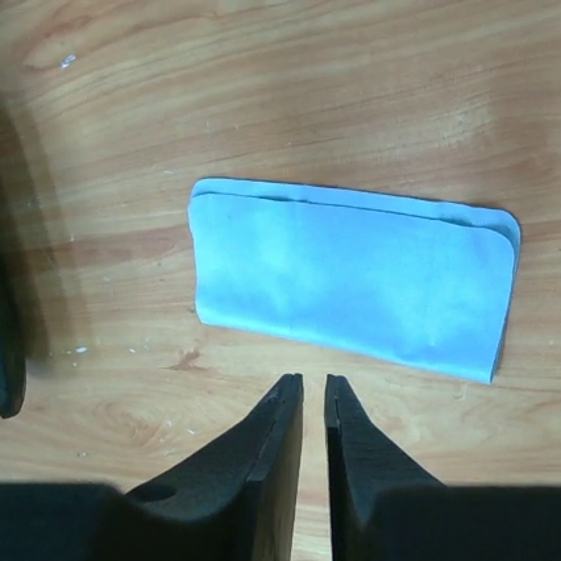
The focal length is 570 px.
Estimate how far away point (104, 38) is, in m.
0.238
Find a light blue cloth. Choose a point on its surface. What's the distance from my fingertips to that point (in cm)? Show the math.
Where the fingertips would meet: pixel (313, 387), depth ≈ 14.9 cm
Light blue cloth: pixel (354, 270), depth ≈ 23.2 cm
Forward = object depth - fingertip depth = 23.2 - 14.9 = 8.3 cm
Right of the fingertips ≈ 1.4 cm
Down from the fingertips ≈ -3.7 cm
Total distance = √(forward² + right² + down²) = √(8.3² + 1.4² + (-3.7)²) = 9.2 cm
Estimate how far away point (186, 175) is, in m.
0.248
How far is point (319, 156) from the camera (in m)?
0.221
